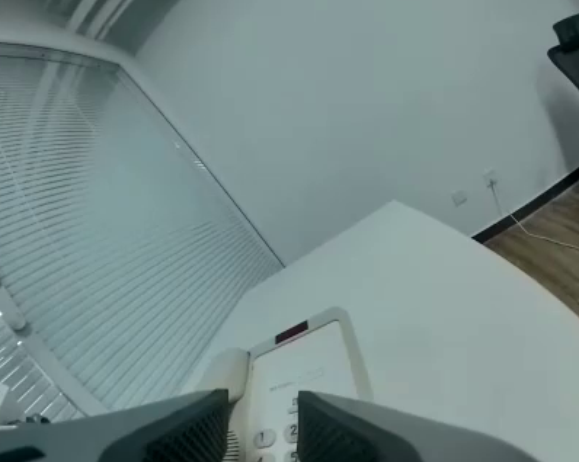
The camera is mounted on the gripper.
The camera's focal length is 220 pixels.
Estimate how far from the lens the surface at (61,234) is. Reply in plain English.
Its depth is about 36.6 centimetres.
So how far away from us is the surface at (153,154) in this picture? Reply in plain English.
Roughly 86.2 centimetres from the viewpoint.
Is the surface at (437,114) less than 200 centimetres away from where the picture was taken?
yes
